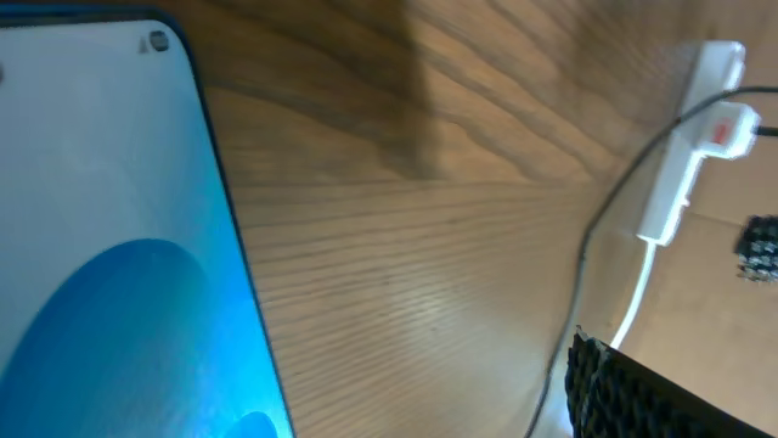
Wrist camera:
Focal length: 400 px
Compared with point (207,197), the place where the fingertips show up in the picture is lower.
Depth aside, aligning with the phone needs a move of 0.048m left and 0.015m up.
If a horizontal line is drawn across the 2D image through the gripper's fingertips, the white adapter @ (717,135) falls above it.
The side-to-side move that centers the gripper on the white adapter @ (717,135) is 0.305m right.
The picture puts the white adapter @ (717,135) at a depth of 0.366m.
